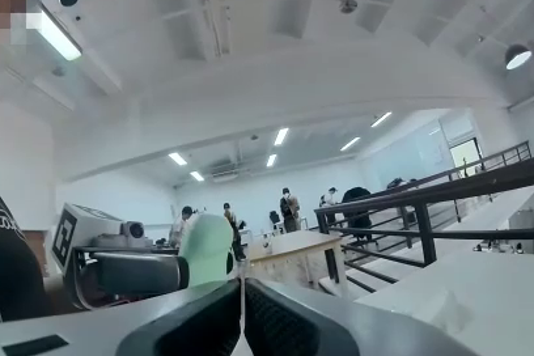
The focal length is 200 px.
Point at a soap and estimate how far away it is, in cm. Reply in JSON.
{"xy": [208, 244], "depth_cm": 13.2}
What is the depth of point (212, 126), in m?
2.51
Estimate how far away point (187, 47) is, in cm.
244.2
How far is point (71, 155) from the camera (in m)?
2.47
